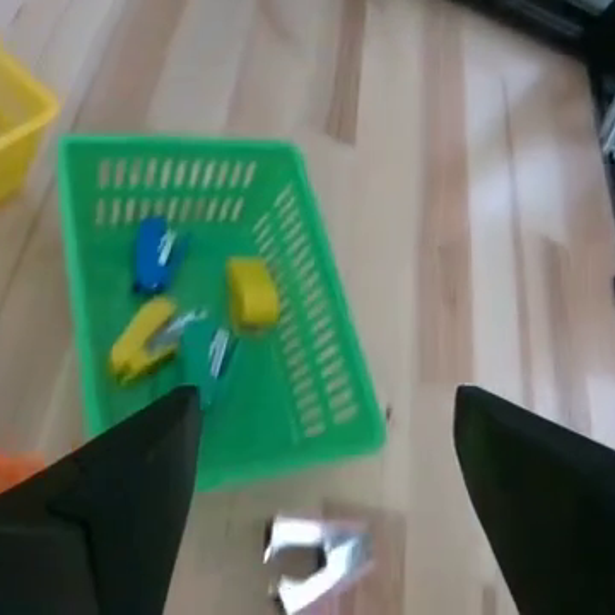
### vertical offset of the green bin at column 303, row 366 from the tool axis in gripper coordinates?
Move 0.059 m down.

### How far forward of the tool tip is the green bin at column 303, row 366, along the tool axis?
It's 0.144 m.

